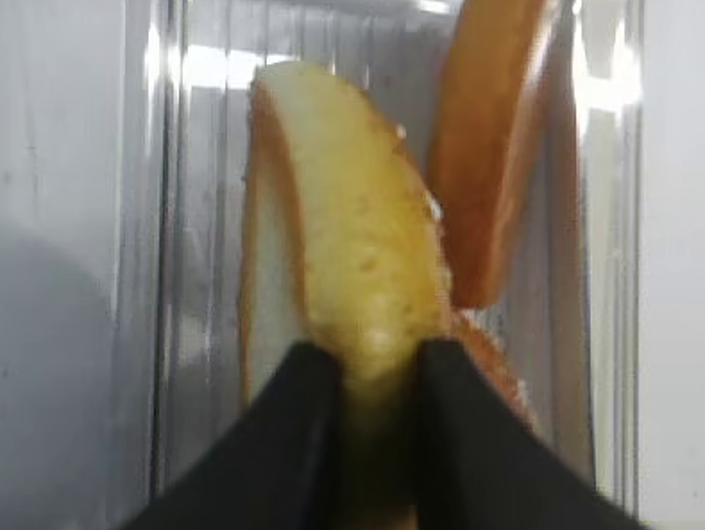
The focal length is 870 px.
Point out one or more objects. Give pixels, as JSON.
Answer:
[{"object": "clear bun box", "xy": [160, 296]}]

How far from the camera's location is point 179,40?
0.24 m

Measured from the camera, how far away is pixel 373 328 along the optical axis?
10.9cm

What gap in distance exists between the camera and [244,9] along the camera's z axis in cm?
24.5

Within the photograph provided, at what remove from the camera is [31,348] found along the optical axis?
22.4 centimetres

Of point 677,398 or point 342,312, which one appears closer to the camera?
point 342,312

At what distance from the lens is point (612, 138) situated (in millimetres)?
300

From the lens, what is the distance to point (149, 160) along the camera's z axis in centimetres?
23.4

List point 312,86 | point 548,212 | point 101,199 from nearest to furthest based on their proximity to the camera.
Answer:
point 312,86
point 101,199
point 548,212

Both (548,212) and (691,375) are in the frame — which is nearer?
(548,212)

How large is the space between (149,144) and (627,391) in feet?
0.59

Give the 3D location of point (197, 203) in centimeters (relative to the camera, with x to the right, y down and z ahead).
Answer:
(-4.2, -1.7, 24.0)

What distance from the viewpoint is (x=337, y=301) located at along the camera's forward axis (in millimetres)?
110

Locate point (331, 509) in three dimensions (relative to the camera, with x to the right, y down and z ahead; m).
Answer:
(-0.003, 0.031, 0.112)

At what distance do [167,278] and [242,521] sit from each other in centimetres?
16.8

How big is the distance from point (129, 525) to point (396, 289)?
1.91 inches

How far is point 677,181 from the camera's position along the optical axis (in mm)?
312

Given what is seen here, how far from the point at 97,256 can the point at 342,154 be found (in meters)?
0.13
